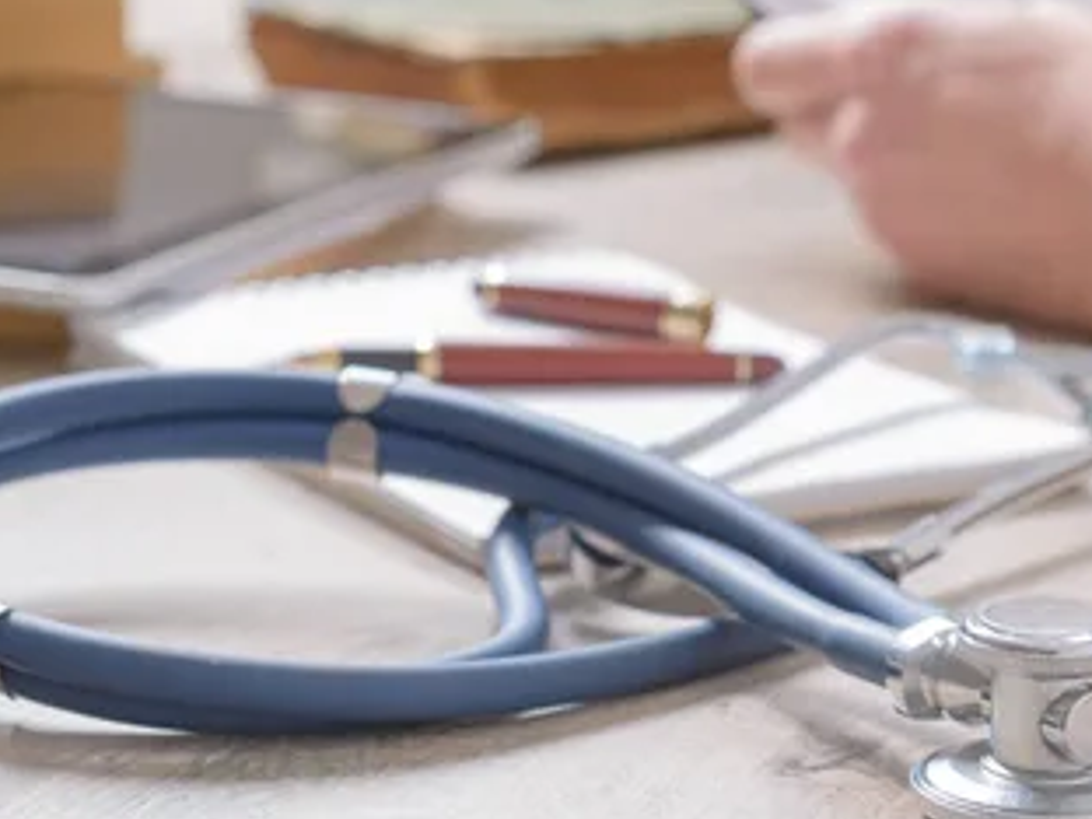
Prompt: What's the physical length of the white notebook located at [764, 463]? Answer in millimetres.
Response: About 199 millimetres.

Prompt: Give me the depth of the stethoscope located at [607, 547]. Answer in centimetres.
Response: About 93.5 centimetres.

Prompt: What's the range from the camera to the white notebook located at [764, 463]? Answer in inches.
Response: About 39.2 inches.

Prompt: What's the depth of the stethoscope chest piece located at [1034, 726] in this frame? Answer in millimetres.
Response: About 831 millimetres.

